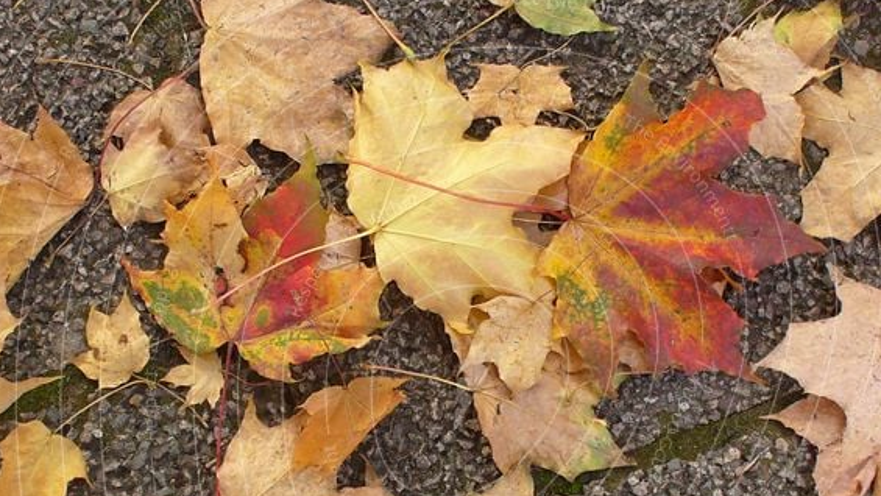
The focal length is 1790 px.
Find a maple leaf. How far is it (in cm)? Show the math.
Position in the image: (663, 236)
Edges: (610, 389), (700, 89)
Size in the image = sqrt((700 - 610)^2 + (389 - 89)^2) = 313 px
Real size: about 17.2 cm
Depth = focal length * real size / size in the image = 1790 * 17.2 / 313 = 98.4 cm
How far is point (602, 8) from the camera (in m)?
1.03
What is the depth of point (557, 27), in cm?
102.1
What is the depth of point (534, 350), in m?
0.99
